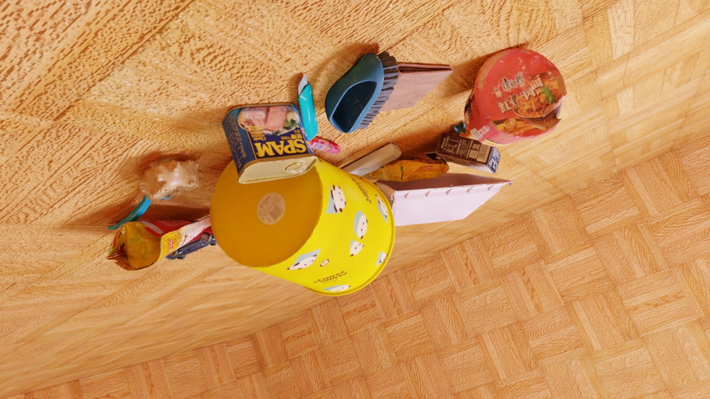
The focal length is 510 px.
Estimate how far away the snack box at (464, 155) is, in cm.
101.9
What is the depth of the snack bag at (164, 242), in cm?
84.7
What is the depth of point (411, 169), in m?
0.990
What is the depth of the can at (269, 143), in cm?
64.6
